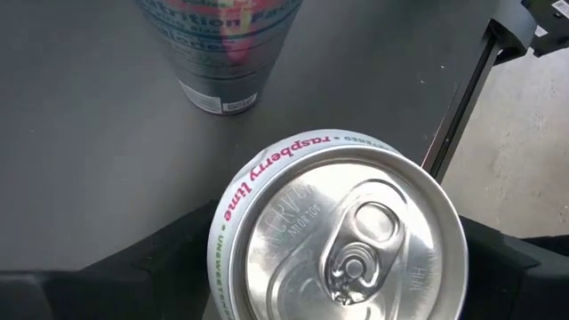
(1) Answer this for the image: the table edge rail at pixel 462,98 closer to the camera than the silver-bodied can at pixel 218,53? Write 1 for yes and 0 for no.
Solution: 0
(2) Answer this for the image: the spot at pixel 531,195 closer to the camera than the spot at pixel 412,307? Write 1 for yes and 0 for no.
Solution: 0
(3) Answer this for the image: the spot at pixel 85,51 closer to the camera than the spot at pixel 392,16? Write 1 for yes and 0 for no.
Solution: 1
